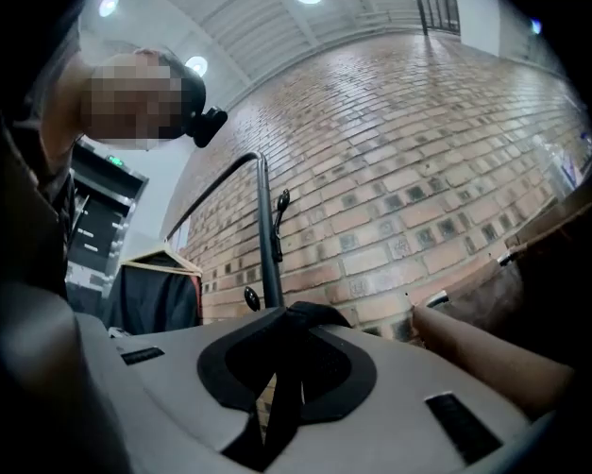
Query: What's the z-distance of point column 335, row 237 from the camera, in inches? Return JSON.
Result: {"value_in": 15.9}
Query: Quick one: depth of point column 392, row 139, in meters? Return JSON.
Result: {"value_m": 0.401}
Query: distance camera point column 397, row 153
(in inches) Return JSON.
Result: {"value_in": 14.9}
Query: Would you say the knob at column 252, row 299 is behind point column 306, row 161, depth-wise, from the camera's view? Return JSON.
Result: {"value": false}
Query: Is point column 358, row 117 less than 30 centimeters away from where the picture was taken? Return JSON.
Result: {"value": false}
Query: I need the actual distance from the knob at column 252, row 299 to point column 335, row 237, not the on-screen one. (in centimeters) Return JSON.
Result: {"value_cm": 29.0}
